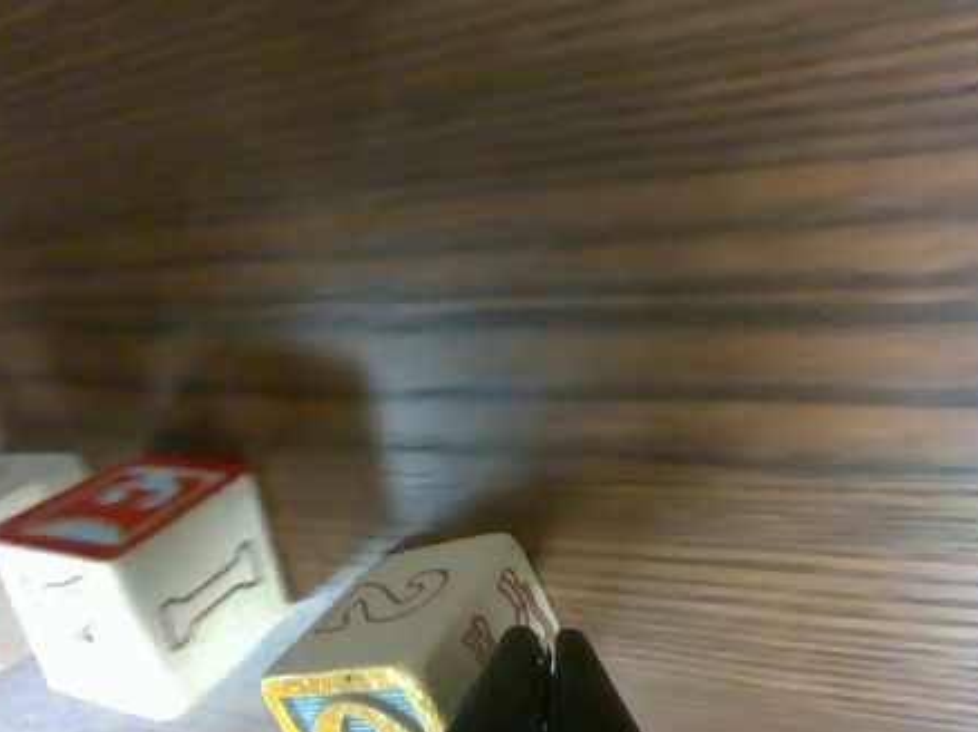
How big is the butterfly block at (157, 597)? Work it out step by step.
True size ≈ 4.3 cm
Edges: (102, 471), (200, 696)
Apparent size = √((200 − 102)² + (696 − 471)²) = 245 px
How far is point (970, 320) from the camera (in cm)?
7.8
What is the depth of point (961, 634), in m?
0.092
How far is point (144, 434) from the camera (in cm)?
13.6
